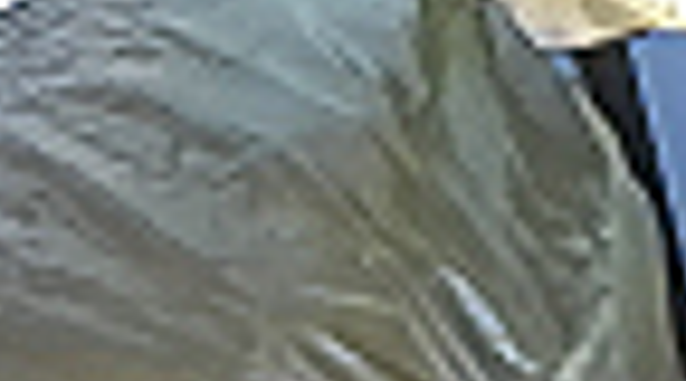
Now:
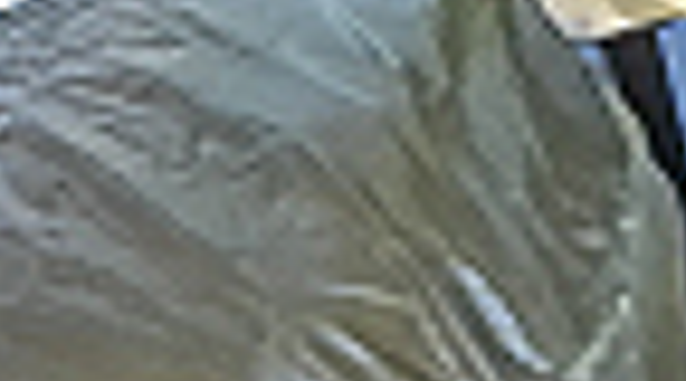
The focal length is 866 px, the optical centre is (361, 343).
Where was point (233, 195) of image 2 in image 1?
[216, 204]
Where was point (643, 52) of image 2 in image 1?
[614, 62]
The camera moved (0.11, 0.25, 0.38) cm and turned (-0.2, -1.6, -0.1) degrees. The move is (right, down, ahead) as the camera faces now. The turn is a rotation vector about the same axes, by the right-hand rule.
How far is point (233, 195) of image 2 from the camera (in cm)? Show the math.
In image 1: (216, 204)
Lens distortion: small
With the camera's turn undone = (216, 204) rotated by (0.2, 1.6, 0.1) degrees = (241, 201)
Parallax in x = 241 − 233 = 8 px, too small to triangulate
Depth ≈ 18.2 cm
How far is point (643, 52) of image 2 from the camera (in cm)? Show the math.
In image 1: (614, 62)
Lens distortion: small
With the camera's turn undone = (614, 62) rotated by (0.2, 1.6, 0.1) degrees = (641, 57)
Parallax in y = 57 − 52 = 5 px, too small to triangulate
Depth ≈ 56.8 cm
